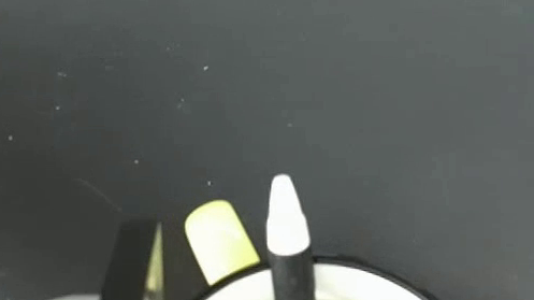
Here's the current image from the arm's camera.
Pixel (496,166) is 0 in above the table.
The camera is 12 in above the table.
